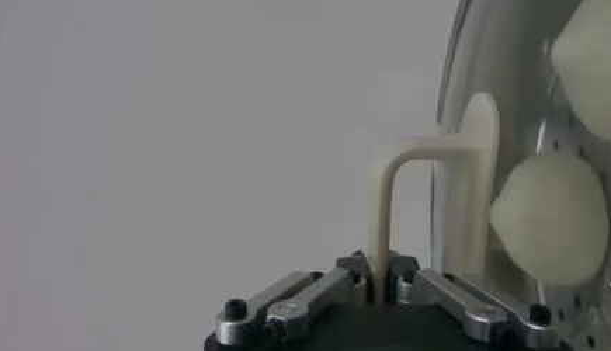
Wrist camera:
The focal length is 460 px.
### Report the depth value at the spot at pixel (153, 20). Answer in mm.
485 millimeters.

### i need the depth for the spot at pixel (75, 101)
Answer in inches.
19.9 inches.

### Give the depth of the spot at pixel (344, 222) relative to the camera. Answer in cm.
53.4 centimeters.

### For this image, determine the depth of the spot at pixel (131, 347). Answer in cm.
57.1 centimeters.

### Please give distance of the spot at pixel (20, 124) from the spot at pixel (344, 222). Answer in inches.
14.1 inches.

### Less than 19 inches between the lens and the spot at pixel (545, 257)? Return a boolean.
True

